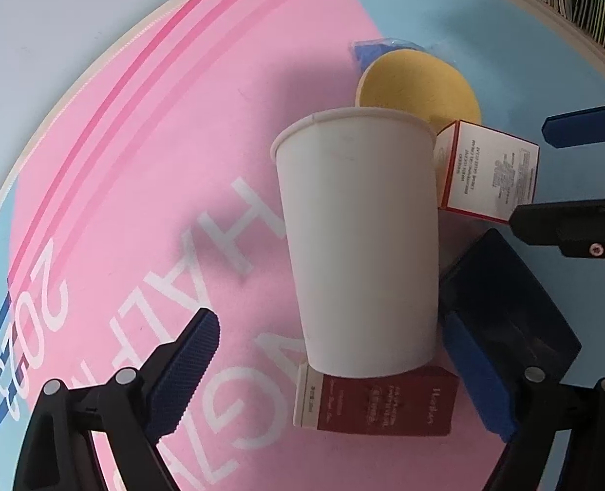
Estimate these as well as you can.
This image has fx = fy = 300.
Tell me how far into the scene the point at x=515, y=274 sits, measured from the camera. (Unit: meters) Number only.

0.117

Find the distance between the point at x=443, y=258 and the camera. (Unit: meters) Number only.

0.144

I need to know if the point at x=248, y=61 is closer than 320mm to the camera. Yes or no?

Yes.

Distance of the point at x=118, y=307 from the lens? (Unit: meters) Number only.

0.166

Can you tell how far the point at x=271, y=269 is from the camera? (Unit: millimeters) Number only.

156

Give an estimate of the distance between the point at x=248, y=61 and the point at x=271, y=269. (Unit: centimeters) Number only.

15.7

